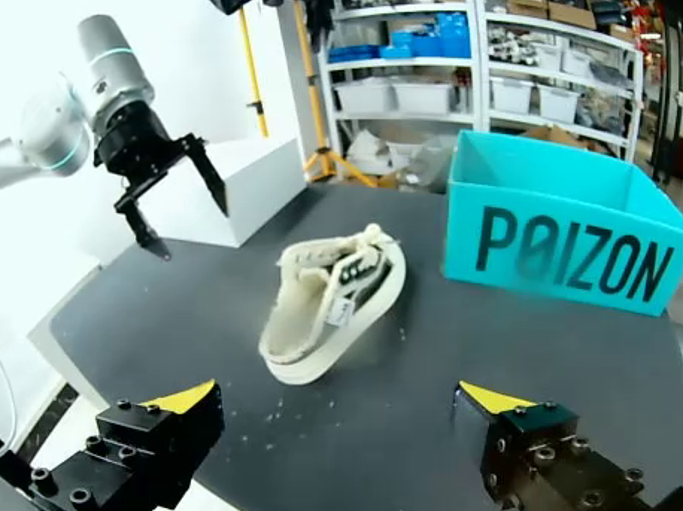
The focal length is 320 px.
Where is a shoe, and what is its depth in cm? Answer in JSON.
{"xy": [340, 286], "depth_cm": 35.3}
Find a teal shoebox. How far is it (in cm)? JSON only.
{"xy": [549, 219], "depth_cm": 32.5}
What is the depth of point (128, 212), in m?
0.310
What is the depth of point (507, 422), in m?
0.075
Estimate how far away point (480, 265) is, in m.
0.415
